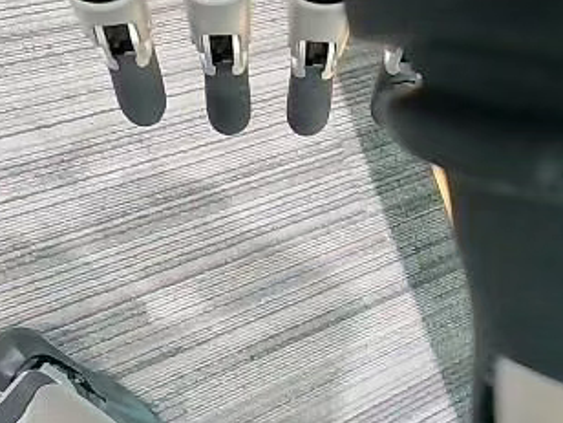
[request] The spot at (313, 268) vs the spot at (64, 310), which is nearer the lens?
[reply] Of the spot at (313, 268) and the spot at (64, 310), the shallower in depth is the spot at (64, 310).
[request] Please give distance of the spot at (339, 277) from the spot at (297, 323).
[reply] The vector from the spot at (339, 277) to the spot at (297, 323) has a length of 7.0 cm.
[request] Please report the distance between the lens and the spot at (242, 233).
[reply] The depth at the spot at (242, 233) is 58.4 cm.
